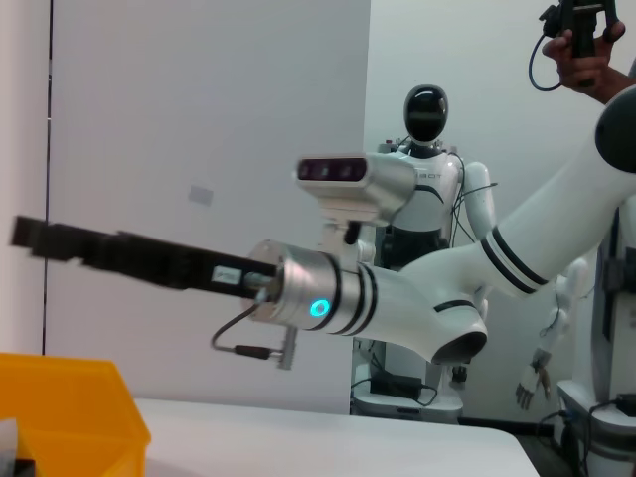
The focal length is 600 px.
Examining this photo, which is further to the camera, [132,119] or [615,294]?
[615,294]

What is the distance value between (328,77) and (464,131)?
6.850 ft

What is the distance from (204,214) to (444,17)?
2.21 m

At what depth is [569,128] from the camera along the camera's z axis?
271.7cm

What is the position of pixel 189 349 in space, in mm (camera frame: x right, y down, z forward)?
(-159, 141, 790)

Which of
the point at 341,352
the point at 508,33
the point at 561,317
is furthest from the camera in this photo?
the point at 508,33

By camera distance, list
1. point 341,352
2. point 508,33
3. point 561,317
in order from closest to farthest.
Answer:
point 341,352 → point 561,317 → point 508,33

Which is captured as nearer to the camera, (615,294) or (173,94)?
(173,94)

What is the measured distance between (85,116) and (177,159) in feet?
0.44

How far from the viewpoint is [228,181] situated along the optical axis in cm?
78.1

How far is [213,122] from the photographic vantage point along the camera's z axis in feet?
2.56

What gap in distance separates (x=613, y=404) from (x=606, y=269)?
1.700ft

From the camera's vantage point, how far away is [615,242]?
2.41 meters

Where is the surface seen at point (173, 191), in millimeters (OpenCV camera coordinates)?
(-179, -65, 788)

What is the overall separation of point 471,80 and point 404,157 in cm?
61.2

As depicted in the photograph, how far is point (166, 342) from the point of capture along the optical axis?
31.19 inches

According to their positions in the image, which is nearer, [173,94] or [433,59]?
[173,94]

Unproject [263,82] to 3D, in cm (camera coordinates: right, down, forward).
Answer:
(-6.1, -20.2, 77.3)

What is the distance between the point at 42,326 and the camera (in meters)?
0.80

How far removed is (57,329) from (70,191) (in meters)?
0.18

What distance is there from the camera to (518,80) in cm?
267.1

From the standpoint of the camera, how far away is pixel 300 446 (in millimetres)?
654

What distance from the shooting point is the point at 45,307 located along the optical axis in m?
0.81
